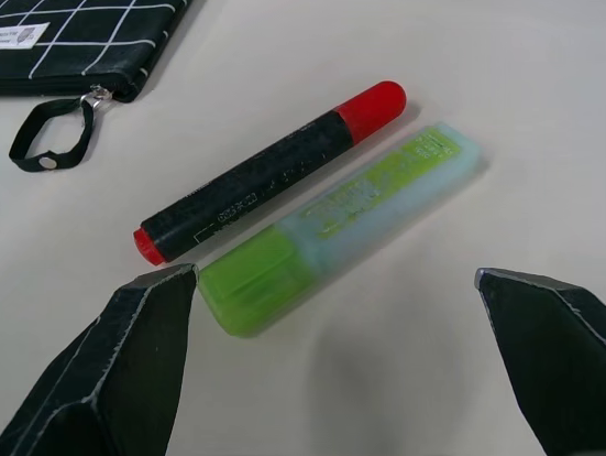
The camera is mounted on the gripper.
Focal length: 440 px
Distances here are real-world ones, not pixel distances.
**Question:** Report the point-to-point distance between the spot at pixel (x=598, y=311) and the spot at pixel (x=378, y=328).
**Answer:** 0.075 m

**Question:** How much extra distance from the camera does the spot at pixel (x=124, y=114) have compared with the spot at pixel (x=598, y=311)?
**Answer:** 0.161 m

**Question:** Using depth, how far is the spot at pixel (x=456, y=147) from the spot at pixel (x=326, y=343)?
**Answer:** 0.091 m

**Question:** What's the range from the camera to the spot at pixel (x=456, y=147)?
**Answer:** 0.169 m

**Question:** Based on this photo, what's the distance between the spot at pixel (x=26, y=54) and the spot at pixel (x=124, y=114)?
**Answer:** 0.088 m

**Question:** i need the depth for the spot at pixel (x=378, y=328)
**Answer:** 0.138 m

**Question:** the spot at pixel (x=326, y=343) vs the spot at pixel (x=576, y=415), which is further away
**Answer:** The spot at pixel (x=326, y=343)

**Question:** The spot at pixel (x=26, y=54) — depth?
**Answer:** 0.259 m

